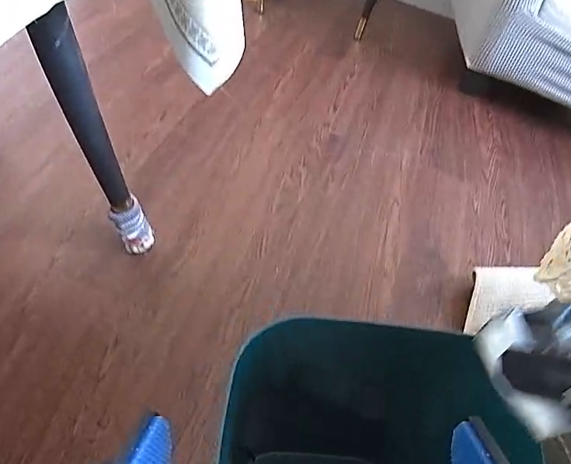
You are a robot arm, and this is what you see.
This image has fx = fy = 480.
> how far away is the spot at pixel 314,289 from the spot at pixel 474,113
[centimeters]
71.2 centimeters
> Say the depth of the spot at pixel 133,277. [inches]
26.2 inches
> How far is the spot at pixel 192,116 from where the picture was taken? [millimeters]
928 millimeters
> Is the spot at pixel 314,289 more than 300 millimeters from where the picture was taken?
Yes
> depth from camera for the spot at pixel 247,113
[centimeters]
95.6 centimeters
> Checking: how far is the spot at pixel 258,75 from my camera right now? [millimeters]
1060 millimeters
